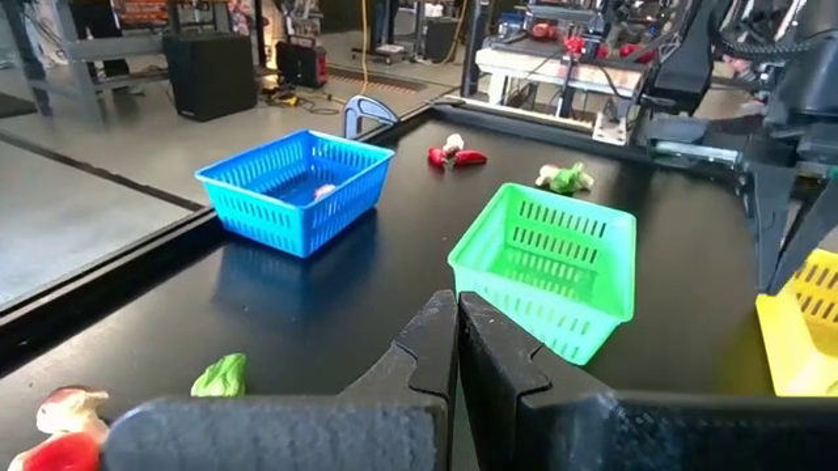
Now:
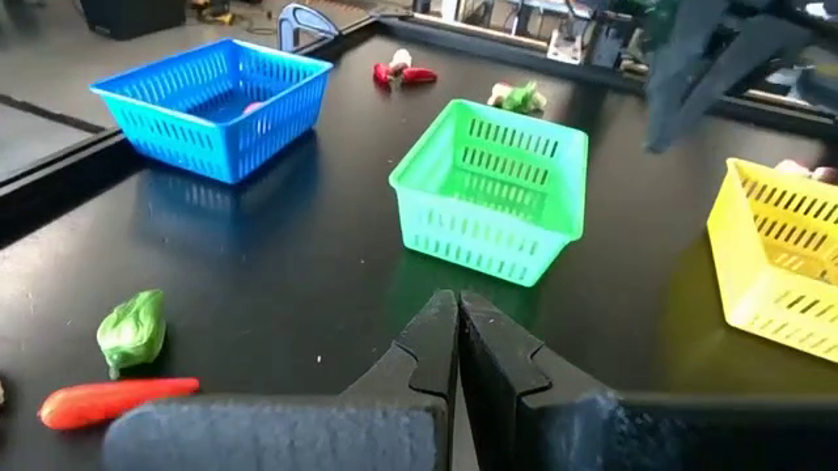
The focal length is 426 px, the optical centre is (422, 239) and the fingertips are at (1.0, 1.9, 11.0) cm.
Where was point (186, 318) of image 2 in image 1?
[260, 378]
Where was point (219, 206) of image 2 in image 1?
[291, 277]
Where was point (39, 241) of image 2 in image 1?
[144, 305]
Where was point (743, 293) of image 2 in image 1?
[793, 376]
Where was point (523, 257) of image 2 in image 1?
[574, 336]
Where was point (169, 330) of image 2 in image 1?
[248, 389]
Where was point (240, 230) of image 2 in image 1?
[308, 300]
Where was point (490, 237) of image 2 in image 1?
[542, 315]
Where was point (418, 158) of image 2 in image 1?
[473, 240]
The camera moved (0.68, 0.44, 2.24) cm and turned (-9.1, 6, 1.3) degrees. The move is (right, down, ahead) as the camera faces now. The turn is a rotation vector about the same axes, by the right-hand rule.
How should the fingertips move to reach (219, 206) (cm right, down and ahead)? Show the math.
In image 1: (291, 277)
Lens distortion: small, but there's too little parallax to triangulate reliably
Depth ≈ 29.2 cm
Right of the camera = (x - centre x) * depth / focal length = (219 - 422) * 29.2 / 426 = -13.9 cm
Down from the camera = (y - centre y) * depth / focal length = (206 - 239) * 29.2 / 426 = -2.3 cm
Offset = (right, down, depth) - fingertips = (-13.9, -2.3, 29.2) - (1.0, 1.9, 11.0) = (-14.9, -4.2, 18.2) cm
If I closed now, would that point be between the fingertips? no
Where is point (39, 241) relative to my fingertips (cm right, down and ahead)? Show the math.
In image 1: (144, 305)
Lens distortion: small
With the camera's turn undone = (144, 305) rotated by (9.1, -6, -1.3) degrees = (81, 246)
Disparity in x = 81 - 39 = 42 px
Pixels from centre = 81 - 422 = -341 px
Depth = (focal length * move right - pixels from centre * move ahead) / disparity = (426 * 0.68 - (-341) * 2.24) / 42 = (289.68 - (-763.84)) / 42 = 1053.52 / 42 = 25.1 cm
Right of the camera ≈ -22.9 cm
Down from the camera ≈ 0.1 cm
Offset = (right, down, depth) - fingertips = (-22.9, 0.1, 25.1) - (1.0, 1.9, 11.0) = (-23.9, -1.8, 14.1) cm
If I closed now, would that point be between the fingertips? no
